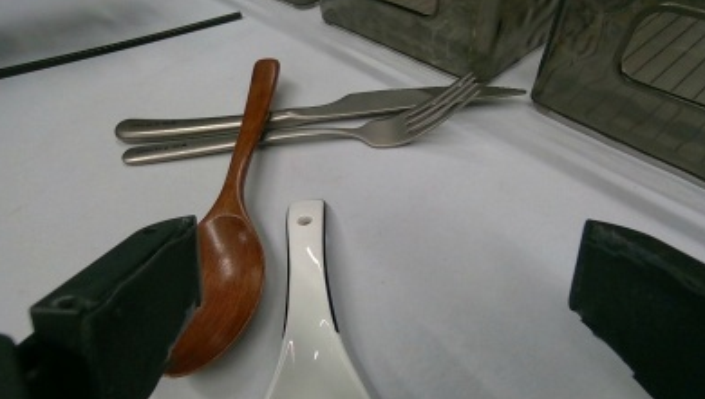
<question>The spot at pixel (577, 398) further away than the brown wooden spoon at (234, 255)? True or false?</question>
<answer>False</answer>
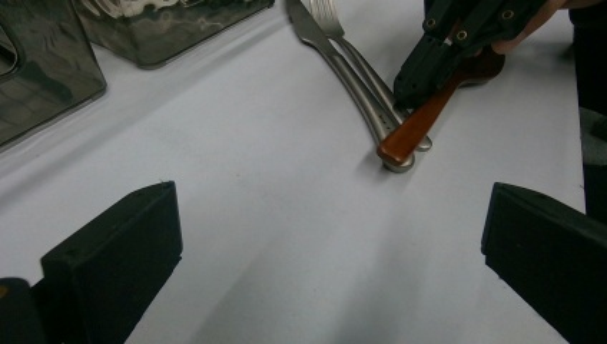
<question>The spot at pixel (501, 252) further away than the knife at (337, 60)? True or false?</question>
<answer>False</answer>
